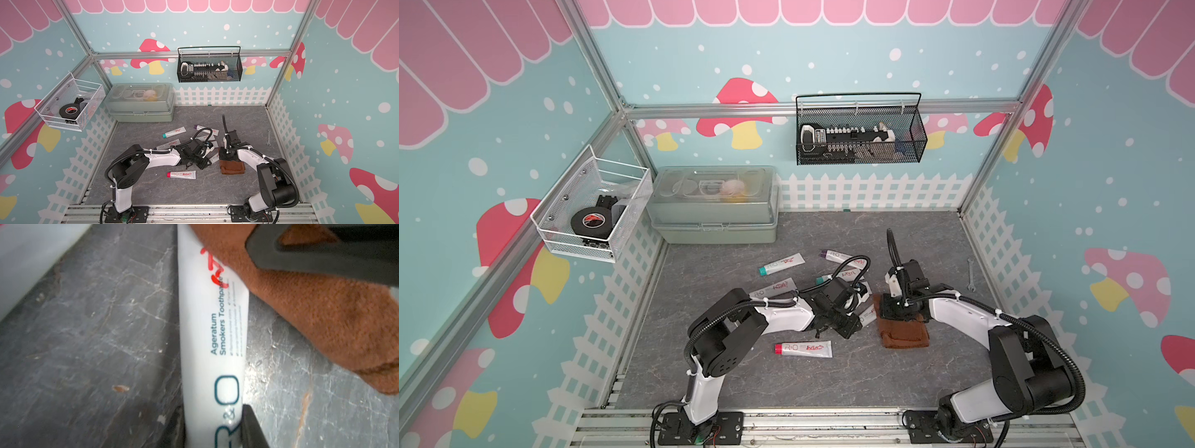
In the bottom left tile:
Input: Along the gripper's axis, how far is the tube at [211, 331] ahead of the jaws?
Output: 1.4 centimetres
